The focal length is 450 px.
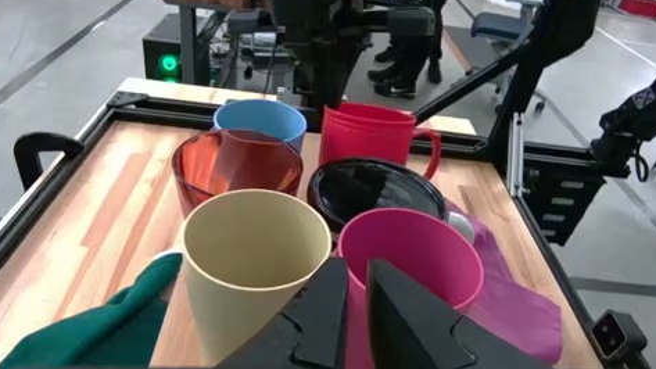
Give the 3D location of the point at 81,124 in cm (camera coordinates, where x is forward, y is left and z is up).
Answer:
(236.5, 130.9, 31.9)

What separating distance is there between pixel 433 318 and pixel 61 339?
0.44m

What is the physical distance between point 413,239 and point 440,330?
191mm

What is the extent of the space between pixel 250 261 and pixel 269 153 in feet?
0.34

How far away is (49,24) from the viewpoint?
3379 millimetres

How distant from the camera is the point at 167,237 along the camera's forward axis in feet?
1.96

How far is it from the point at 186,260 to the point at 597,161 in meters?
0.93

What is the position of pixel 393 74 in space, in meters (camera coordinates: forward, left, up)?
(3.343, -0.478, 0.807)

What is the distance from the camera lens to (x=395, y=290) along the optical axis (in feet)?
0.28

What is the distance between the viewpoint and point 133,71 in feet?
9.67

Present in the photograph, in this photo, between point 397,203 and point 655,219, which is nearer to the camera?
point 397,203

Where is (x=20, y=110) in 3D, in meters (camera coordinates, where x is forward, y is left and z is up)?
(2.391, 1.657, 0.399)

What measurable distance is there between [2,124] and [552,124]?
128.70 inches

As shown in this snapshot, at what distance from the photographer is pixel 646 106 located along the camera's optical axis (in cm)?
79.6

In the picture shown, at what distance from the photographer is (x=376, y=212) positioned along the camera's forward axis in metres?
0.26

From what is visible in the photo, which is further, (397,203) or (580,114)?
(580,114)

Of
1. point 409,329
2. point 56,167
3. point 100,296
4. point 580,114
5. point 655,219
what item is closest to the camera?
point 409,329

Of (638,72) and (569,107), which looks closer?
(569,107)

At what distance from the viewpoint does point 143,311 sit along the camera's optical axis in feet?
1.48

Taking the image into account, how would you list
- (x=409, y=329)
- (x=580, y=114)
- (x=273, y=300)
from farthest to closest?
(x=580, y=114) > (x=273, y=300) > (x=409, y=329)

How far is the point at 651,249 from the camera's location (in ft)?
7.17

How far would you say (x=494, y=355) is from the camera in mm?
61

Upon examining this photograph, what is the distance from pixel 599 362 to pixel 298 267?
46.8 centimetres
